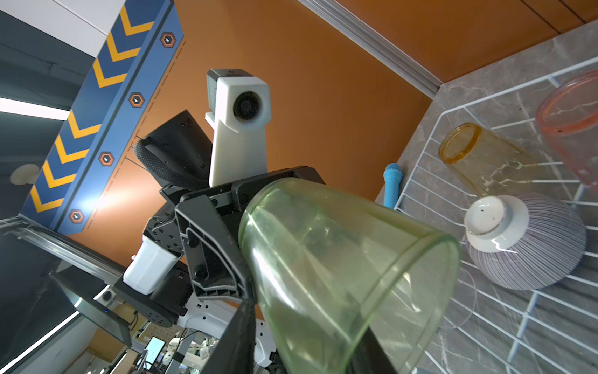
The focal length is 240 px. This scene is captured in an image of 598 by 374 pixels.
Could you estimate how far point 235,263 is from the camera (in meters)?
0.119

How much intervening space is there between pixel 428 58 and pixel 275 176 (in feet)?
2.352

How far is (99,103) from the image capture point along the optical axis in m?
0.708

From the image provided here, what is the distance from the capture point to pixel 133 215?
2.497 feet

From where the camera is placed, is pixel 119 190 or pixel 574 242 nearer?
pixel 574 242

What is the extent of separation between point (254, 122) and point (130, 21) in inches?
31.69

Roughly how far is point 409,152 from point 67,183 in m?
1.043

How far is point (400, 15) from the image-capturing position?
598mm

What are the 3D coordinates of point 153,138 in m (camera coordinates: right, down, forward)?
(-0.134, -0.042, 0.217)

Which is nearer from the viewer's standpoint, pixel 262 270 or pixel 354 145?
pixel 262 270

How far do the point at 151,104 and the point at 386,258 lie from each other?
0.844 metres

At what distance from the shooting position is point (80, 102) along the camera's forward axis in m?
0.704

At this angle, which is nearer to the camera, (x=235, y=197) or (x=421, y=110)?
(x=235, y=197)

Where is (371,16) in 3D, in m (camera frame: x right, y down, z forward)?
(0.211, -0.461, 0.656)

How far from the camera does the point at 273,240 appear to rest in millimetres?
105

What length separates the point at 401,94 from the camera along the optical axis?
766 mm

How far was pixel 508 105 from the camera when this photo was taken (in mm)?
430

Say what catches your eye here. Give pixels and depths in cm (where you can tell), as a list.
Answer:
- overturned striped bowl [526,240]: 24.0 cm
- yellow tumbler [482,158]: 30.8 cm
- pink tumbler [591,128]
